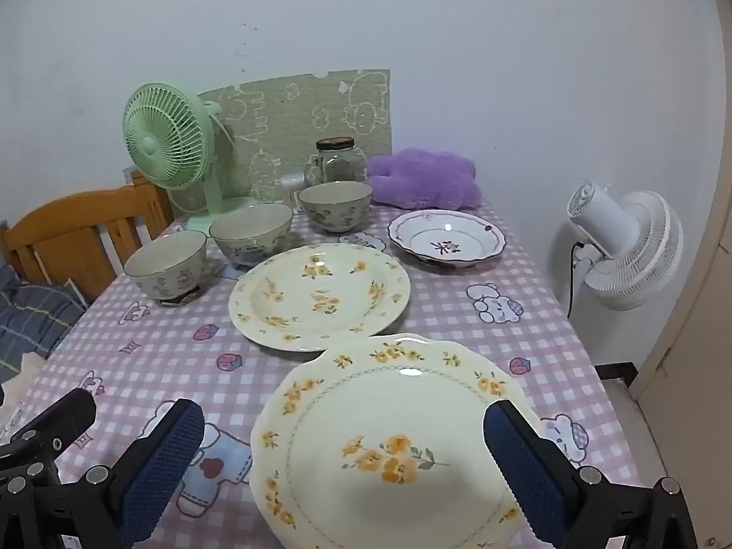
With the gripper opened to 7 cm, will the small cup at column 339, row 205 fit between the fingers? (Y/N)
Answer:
N
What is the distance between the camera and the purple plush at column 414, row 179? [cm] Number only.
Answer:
59.4
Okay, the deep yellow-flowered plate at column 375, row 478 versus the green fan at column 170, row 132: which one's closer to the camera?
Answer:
deep yellow-flowered plate
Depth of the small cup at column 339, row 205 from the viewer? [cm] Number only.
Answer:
48.7
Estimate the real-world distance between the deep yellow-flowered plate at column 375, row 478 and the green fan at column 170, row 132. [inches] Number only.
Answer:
21.8
